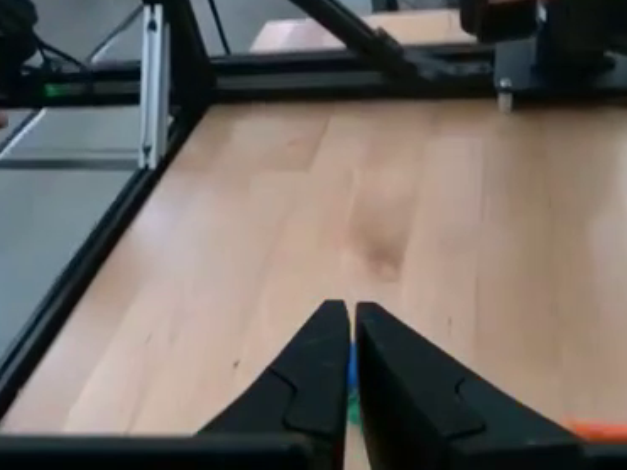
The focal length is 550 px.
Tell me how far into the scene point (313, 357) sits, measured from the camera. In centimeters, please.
roughly 7.8 cm
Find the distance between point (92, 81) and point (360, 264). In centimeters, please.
roughly 43.8 cm
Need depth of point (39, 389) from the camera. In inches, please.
roughly 13.8 in
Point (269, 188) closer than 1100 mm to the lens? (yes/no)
yes
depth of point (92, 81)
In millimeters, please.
roughly 638 mm
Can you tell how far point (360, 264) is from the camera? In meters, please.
roughly 0.382 m
